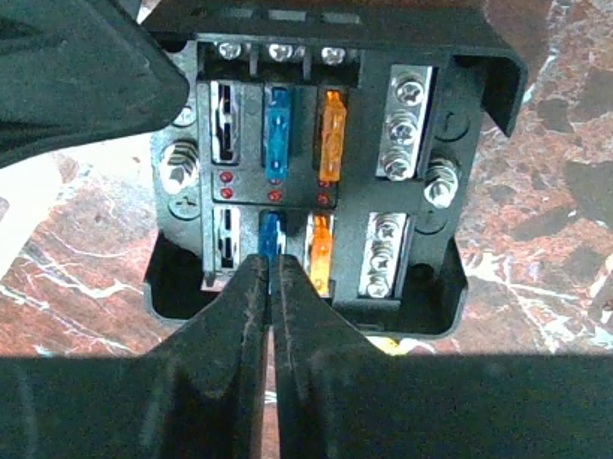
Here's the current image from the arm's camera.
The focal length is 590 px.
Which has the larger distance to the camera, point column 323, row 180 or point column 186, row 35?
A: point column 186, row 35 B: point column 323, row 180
B
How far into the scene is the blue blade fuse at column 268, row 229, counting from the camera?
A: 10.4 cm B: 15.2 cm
B
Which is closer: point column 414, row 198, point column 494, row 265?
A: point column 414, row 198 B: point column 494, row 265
A
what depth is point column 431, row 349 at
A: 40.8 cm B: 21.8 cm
B
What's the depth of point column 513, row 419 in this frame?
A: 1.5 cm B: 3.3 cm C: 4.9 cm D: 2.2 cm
B
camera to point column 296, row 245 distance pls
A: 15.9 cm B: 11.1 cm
A
